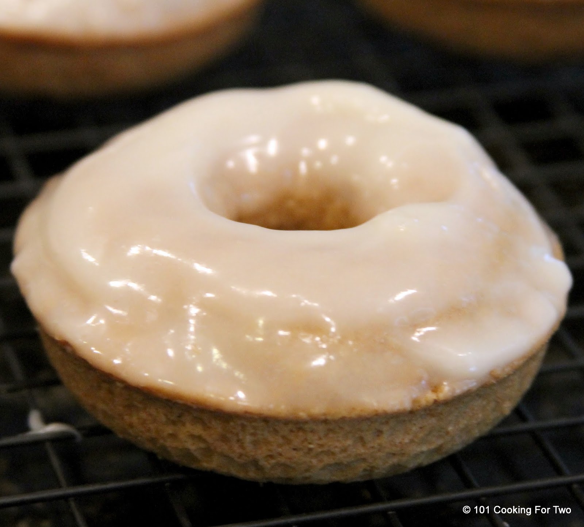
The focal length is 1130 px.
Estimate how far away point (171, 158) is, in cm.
18.4
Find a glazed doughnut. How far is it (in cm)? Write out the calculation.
Location: (294, 286)
Edge pixels: (12, 269), (564, 298)
Apparent size = sqrt((564 - 12)^2 + (298 - 269)^2) = 553 px
Real size: about 8.2 cm
Distance from the camera = focal length * real size / apparent size = 1130 * 8.2 / 553 = 16.8 cm
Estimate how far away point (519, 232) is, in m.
0.181
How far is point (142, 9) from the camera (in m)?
0.238
